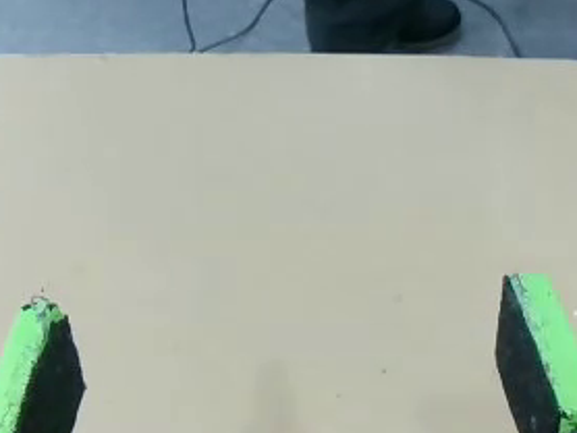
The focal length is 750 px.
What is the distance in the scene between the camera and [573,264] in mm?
284

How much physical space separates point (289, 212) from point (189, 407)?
9.1cm

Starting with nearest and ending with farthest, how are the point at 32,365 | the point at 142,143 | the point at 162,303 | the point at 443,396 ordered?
the point at 32,365, the point at 443,396, the point at 162,303, the point at 142,143

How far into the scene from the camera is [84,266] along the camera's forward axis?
32.3cm

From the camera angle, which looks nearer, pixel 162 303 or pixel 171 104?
pixel 162 303

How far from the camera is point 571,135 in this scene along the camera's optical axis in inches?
12.17

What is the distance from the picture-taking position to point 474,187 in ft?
1.007

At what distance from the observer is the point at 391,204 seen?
0.311 metres

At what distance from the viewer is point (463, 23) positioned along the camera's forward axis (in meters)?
1.285

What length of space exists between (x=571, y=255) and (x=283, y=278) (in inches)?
4.58

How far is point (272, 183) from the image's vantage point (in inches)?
12.83

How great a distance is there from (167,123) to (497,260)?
0.164 meters

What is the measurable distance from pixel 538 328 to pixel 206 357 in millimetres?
197

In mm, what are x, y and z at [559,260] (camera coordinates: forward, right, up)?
(286, 107, -19)

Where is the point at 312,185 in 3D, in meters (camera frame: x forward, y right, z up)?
(0.322, 0.010, 0.013)

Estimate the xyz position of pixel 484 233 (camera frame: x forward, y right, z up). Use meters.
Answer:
(0.297, 0.079, -0.007)

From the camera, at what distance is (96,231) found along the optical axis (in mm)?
330

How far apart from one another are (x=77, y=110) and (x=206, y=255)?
109 mm

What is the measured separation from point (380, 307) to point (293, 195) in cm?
6.3

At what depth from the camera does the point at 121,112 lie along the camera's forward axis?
14.10 inches

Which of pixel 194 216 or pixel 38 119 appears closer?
pixel 194 216

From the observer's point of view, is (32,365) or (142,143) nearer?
(32,365)

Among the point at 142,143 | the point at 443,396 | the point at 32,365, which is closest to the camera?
the point at 32,365
